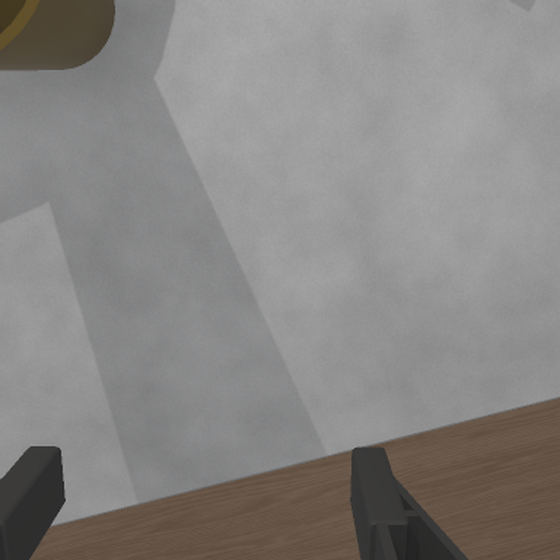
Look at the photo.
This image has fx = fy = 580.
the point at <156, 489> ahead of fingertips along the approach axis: 0.144 metres
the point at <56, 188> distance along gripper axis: 0.143 metres
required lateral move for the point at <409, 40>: Right
